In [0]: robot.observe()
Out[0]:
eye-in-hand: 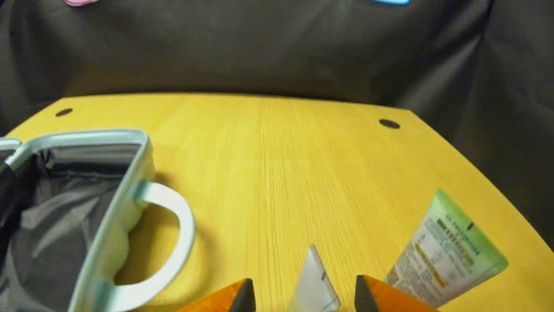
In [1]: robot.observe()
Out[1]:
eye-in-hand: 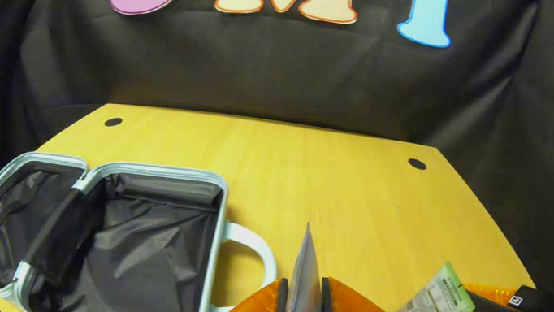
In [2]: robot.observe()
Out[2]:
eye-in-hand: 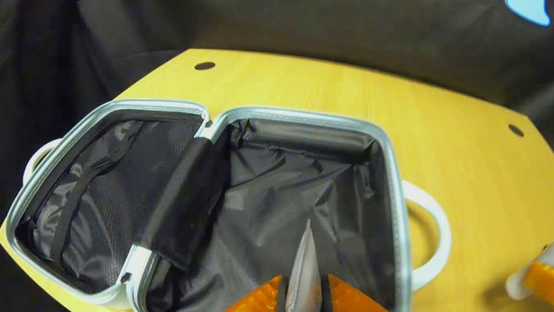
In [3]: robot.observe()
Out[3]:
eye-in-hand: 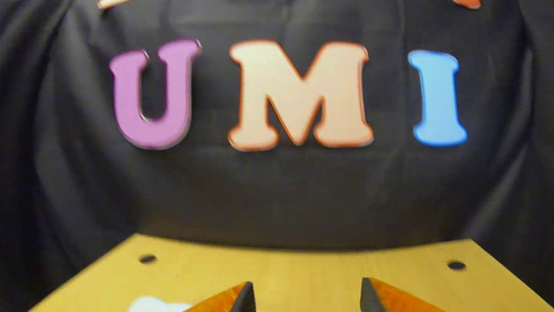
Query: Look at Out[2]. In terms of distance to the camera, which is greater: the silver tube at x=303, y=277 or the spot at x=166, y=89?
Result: The spot at x=166, y=89
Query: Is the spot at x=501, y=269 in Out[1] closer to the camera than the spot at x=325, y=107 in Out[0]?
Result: Yes
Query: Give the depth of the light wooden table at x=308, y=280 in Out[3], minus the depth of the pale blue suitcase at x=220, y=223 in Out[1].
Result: 23.7 cm
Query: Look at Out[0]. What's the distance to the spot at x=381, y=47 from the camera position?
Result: About 61.3 cm
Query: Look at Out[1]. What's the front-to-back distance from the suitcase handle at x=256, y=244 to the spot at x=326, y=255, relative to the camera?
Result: About 5.1 cm
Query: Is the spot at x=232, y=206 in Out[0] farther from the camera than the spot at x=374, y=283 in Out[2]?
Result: Yes
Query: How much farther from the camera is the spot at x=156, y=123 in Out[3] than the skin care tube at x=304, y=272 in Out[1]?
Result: 55.5 cm
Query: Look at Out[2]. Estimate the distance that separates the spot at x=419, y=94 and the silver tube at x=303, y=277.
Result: About 63.4 cm
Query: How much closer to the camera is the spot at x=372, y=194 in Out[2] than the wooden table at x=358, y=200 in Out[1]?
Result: 17.4 cm
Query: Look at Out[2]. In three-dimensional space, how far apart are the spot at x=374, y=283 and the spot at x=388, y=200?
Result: About 9.9 cm
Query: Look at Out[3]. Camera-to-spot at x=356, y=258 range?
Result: About 60.5 cm
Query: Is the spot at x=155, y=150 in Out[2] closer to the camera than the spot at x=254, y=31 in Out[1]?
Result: Yes
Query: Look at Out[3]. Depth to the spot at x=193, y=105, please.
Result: About 64.8 cm
